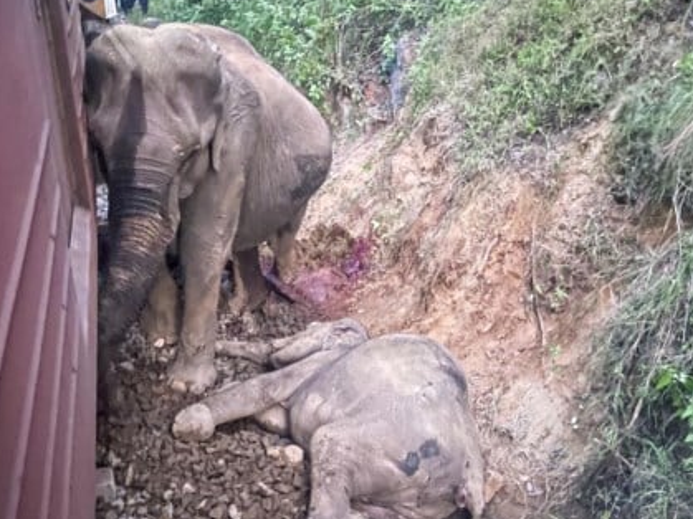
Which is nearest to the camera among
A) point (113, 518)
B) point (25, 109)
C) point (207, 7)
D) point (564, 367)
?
point (25, 109)

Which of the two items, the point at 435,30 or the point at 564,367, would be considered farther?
the point at 435,30

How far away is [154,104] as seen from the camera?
133 inches

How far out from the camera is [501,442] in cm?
390

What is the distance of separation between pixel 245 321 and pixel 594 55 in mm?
2292

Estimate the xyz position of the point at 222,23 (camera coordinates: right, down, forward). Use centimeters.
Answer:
(-116, -220, 838)

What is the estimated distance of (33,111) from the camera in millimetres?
1793

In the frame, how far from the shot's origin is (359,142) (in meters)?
6.25

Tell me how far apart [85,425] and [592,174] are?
292 centimetres

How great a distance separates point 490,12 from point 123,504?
3.75m

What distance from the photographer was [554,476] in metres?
3.64

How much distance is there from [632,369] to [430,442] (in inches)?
34.4

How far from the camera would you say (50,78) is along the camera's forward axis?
2.50 metres

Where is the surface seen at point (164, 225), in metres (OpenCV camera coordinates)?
(-0.71, -0.13, 3.50)

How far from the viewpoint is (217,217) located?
153 inches

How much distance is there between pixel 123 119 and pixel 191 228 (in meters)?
0.70

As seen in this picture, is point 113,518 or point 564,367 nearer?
point 113,518

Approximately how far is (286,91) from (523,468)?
7.10 ft

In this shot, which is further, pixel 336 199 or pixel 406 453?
pixel 336 199

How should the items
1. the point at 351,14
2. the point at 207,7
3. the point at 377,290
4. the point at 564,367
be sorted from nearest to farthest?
the point at 564,367 → the point at 377,290 → the point at 351,14 → the point at 207,7

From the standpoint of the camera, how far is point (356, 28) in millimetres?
6873

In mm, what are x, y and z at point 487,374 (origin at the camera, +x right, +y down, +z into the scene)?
(648, 530, 4223)

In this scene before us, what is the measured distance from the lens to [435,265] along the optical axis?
190 inches
